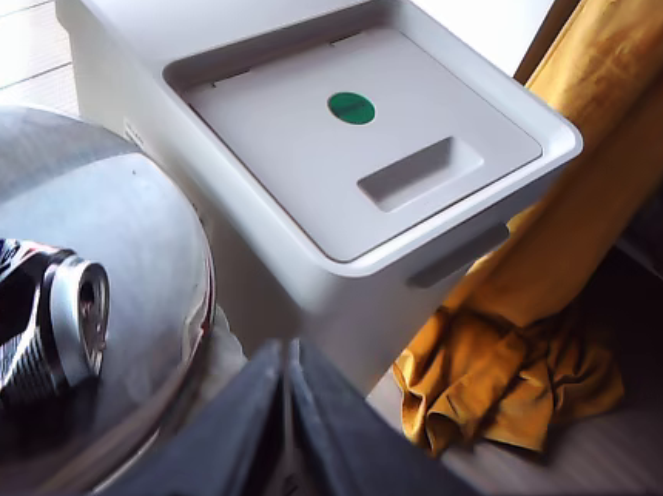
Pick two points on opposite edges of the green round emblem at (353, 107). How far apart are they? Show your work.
Physical size ≈ 3.5 cm
Edge pixels: (329, 107), (373, 107)
Size in pixels = 373 - 329 = 44 px
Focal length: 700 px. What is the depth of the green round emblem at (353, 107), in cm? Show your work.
Distance from the camera = focal length * physical size / size in pixels = 700 * 3.5 / 44 = 55.7 cm
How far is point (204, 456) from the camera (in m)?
0.088
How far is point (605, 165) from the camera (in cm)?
80.6
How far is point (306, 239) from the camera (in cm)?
40.0
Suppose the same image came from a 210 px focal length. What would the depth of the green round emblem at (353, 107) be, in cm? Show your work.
Distance from the camera = focal length * physical size / size in pixels = 210 * 3.5 / 44 = 16.7 cm
